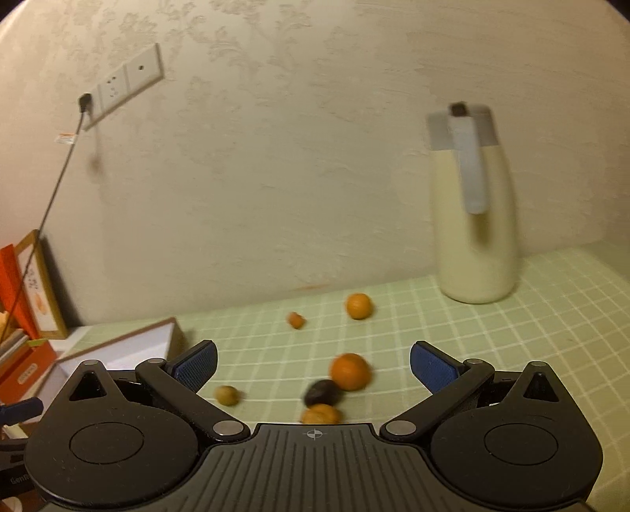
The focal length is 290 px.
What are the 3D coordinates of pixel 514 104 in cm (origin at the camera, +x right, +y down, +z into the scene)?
(33.9, -28.4, 35.8)

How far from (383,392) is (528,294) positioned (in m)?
0.266

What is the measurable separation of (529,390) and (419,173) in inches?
17.08

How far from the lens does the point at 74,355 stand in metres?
0.433

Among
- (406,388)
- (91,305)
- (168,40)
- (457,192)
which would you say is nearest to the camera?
(406,388)

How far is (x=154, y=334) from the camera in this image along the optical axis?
0.479 meters

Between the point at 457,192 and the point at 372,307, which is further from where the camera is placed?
the point at 372,307

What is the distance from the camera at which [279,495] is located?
3.9 centimetres

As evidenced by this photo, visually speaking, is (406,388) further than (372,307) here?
No

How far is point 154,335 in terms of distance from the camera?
479mm

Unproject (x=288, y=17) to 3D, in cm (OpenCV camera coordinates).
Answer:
(-4.6, -42.3, 35.5)

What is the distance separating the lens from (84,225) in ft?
1.869

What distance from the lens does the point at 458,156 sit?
0.892ft

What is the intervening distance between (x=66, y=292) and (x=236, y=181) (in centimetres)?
70.6

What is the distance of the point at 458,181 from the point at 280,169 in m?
0.285

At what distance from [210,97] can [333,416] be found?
516mm

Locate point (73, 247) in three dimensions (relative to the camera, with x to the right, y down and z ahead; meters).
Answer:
(-0.659, -0.065, 0.601)

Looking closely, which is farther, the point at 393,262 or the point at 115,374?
the point at 393,262

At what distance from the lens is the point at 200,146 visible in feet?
1.538

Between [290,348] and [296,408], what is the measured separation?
0.369ft

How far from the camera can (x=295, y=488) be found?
4.1cm

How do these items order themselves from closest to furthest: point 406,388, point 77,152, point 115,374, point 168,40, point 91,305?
point 115,374, point 406,388, point 168,40, point 77,152, point 91,305

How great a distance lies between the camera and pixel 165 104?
44.0 centimetres
